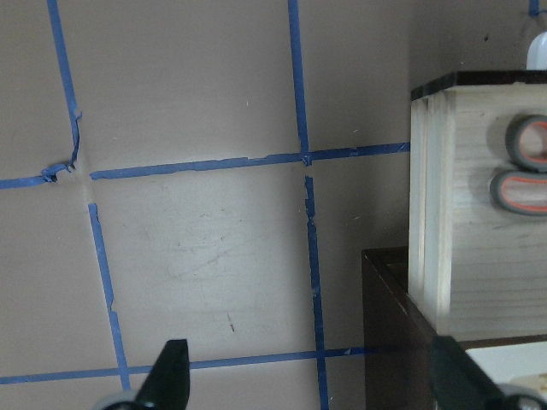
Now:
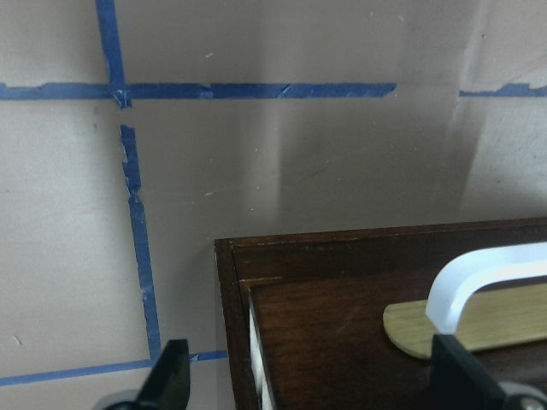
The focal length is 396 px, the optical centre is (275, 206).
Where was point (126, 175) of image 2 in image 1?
[307, 207]
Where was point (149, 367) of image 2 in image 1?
[315, 358]
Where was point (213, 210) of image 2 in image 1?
[359, 229]
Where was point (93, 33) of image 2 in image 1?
[294, 127]
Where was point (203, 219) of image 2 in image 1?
[353, 235]
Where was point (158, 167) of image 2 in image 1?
[325, 201]
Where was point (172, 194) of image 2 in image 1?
[333, 218]
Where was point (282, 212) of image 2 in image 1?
[406, 229]
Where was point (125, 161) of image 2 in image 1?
[306, 198]
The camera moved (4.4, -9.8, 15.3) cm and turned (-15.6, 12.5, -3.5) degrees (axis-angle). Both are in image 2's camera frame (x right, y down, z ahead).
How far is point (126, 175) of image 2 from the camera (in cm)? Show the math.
Match in image 1: (307, 207)
Lens distortion: small
With the camera's turn undone = (307, 207) rotated by (15.6, -12.5, 3.5) degrees = (223, 95)
Shift in x = 223 − 126 = 97 px
Pixels from centre = 223 − 275 = -52 px
Depth = (focal length × move right − pixels from centre × move ahead) ÷ shift = (396 × 4.4 − (-52) × 15.3) ÷ 97 = (1742.4 − (-795.6)) ÷ 97 = 2538 ÷ 97 = 26.2 cm
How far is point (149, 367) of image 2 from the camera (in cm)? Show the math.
Match in image 1: (315, 358)
Lens distortion: small
With the camera's turn undone = (315, 358) rotated by (15.6, -12.5, 3.5) degrees = (222, 243)
Shift in y = 243 − 367 = -124 px
Pixels from centre = 243 − 206 = 37 px
Depth = (focal length × move down − pixels from centre × move ahead) ÷ shift = (396 × (-9.8) − 37 × 15.3) ÷ (-124) = (-3880.8 − 566.1) ÷ (-124) = -4446.9 ÷ (-124) = 35.9 cm
